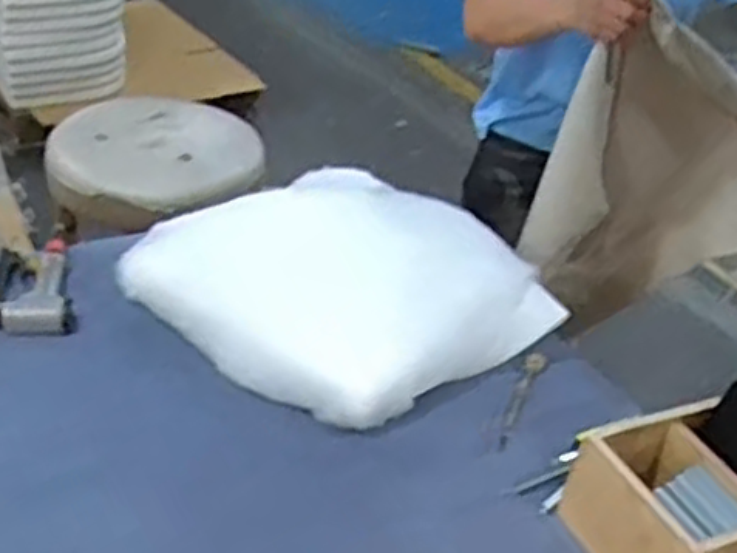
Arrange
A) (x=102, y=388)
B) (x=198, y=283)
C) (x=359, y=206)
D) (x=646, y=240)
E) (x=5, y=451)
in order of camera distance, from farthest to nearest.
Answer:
(x=646, y=240)
(x=359, y=206)
(x=198, y=283)
(x=102, y=388)
(x=5, y=451)

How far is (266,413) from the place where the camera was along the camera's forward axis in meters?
1.345

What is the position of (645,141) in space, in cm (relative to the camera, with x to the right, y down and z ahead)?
(51.7, -25.3, 184.0)

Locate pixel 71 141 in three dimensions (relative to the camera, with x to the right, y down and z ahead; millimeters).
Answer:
(-655, -299, 2140)

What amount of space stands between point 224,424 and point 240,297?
292 millimetres

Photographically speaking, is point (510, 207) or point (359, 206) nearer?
point (359, 206)

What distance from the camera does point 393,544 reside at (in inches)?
48.59

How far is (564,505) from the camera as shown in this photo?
125.7 cm

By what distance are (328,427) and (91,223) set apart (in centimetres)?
99.9

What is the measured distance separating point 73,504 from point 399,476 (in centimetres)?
41.6

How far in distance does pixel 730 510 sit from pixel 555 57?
39.48 inches

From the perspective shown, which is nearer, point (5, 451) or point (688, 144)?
point (5, 451)

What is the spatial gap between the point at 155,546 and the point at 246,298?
1.586 ft

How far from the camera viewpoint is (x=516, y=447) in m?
1.397

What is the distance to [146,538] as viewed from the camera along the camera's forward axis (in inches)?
46.45

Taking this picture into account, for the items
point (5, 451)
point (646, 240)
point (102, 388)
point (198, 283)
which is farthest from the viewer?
point (646, 240)

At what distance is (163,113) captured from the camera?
2.247 m

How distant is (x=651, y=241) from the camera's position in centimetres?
200.9

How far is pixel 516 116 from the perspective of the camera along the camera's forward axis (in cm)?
205.7

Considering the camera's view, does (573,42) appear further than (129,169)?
No

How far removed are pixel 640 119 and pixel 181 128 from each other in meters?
1.006

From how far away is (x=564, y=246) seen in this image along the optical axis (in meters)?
1.767

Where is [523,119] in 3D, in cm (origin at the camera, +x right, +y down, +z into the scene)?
(32.3, -32.8, 205.0)
